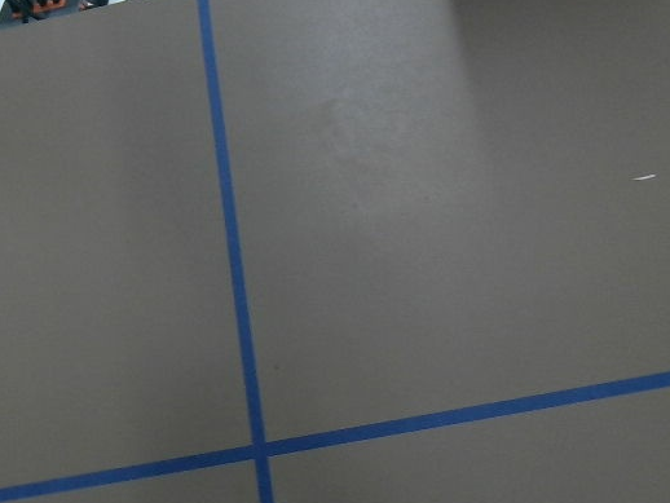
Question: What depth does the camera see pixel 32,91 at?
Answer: 0.517 m

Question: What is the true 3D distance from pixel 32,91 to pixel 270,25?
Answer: 0.218 m

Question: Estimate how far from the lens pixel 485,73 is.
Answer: 0.492 m

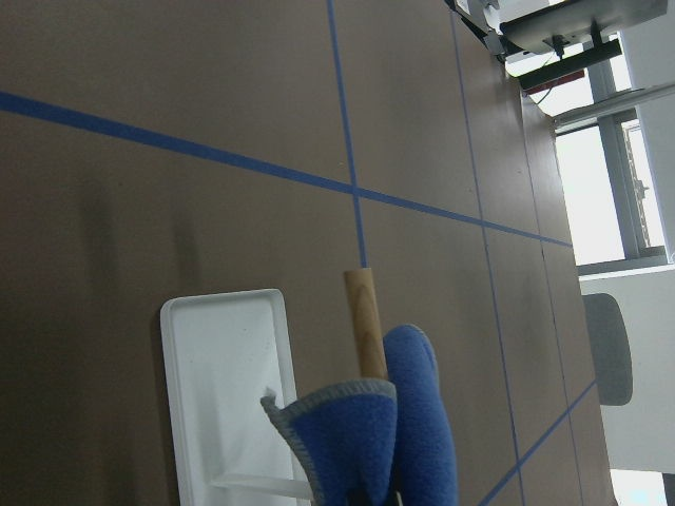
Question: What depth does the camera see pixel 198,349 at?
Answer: 0.325 m

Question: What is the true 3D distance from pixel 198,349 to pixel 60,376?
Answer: 0.088 m

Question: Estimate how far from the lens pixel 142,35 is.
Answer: 0.331 m

